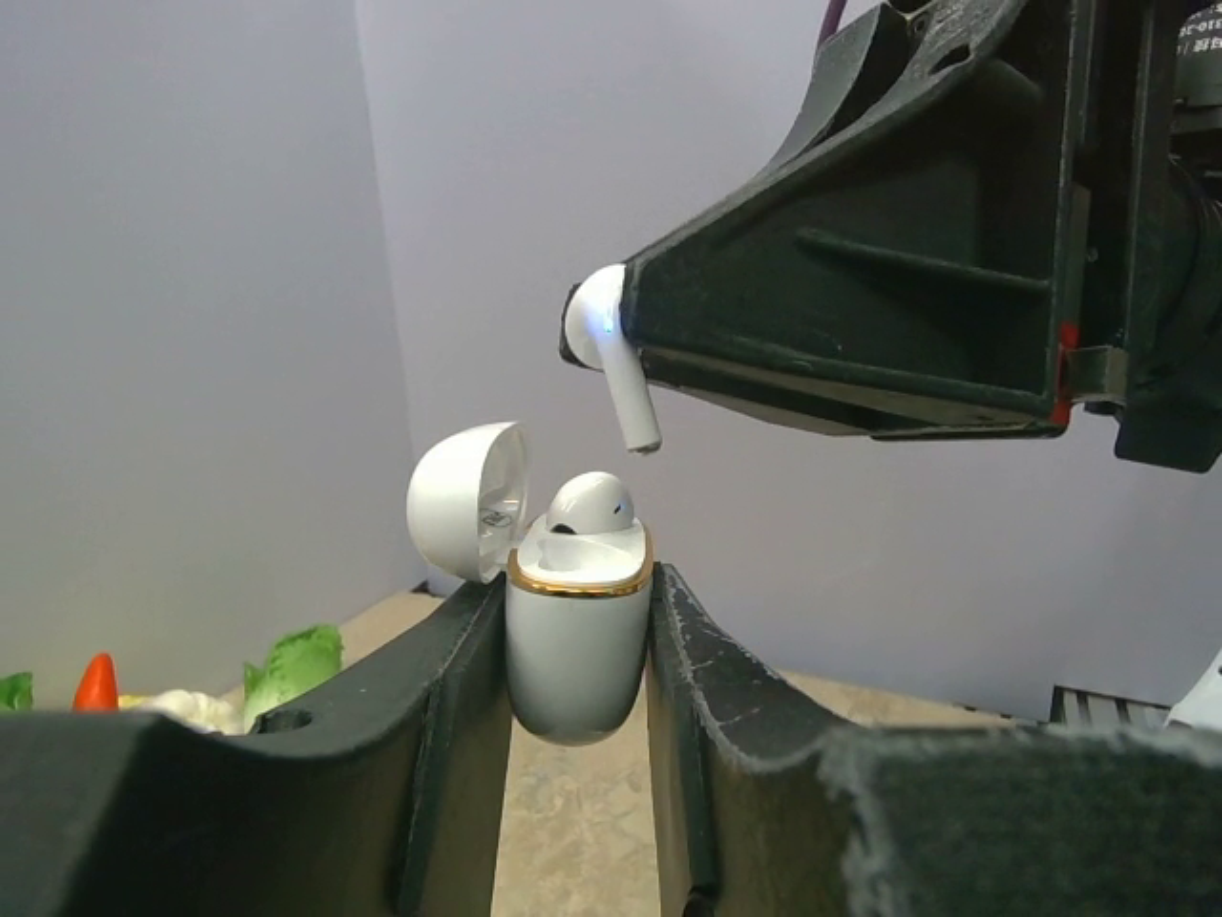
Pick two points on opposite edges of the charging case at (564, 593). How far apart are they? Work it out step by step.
Actual span ≈ 5.2 cm
Edge pixels: (468, 430), (631, 706)
Span in the image = √((631 − 468)² + (706 − 430)²) = 321 px
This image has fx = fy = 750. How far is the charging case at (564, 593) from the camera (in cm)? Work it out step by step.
Distance = focal length × actual span ÷ span in the image = 750 × 5.2 ÷ 321 = 12.1 cm
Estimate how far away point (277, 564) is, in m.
0.77
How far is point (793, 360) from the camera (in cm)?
12.1
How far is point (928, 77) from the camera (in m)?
0.14
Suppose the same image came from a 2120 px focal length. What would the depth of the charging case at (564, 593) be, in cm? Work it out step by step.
Distance = focal length × actual span ÷ span in the image = 2120 × 5.2 ÷ 321 = 34.3 cm
